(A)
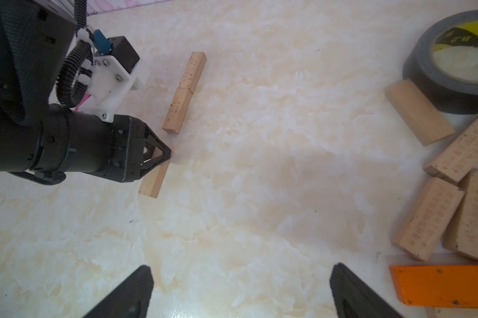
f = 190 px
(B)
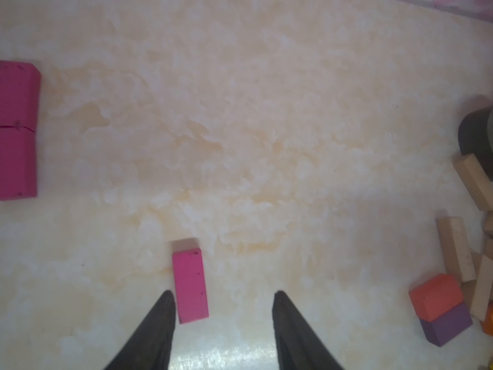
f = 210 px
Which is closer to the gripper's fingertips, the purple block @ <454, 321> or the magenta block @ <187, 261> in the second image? The magenta block
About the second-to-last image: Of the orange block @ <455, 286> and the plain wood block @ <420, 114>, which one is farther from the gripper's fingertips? The plain wood block
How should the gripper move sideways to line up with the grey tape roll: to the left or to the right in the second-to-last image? Right
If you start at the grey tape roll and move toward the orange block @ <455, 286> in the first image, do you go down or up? Down
